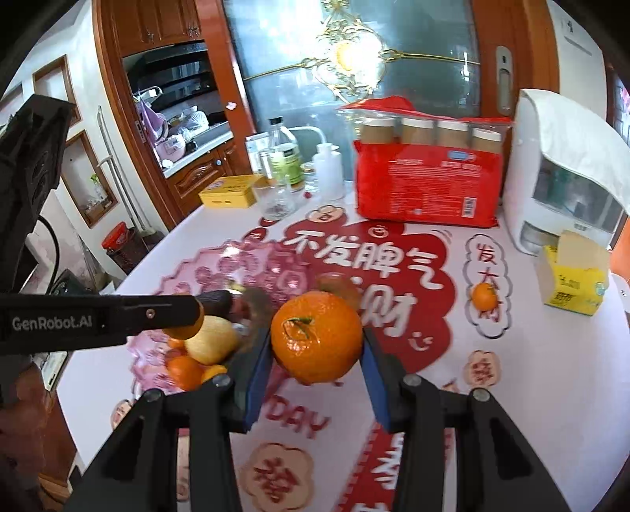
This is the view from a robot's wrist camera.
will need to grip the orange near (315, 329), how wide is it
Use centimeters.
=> Maybe 4.2cm.
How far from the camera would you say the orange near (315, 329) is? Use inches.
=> 4.0in from the camera.
